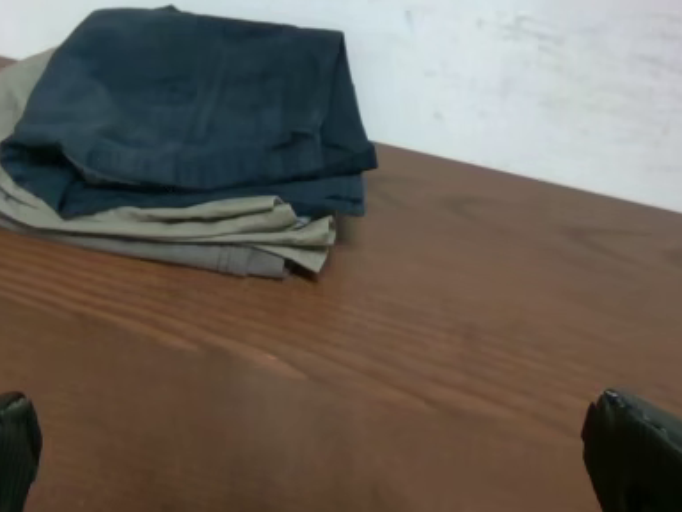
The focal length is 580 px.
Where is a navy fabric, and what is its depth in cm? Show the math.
Location: (190, 111)
Edge pixels: (23, 113), (357, 111)
Size in pixels = √((357 − 23)² + (113 − 111)²) = 334 px
True size ≈ 24.4 cm
Distance from the camera = focal length × true size ÷ size in pixels = 580 × 24.4 ÷ 334 = 42.4 cm
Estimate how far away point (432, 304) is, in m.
0.396
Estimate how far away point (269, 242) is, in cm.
36.9
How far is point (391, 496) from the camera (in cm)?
26.7
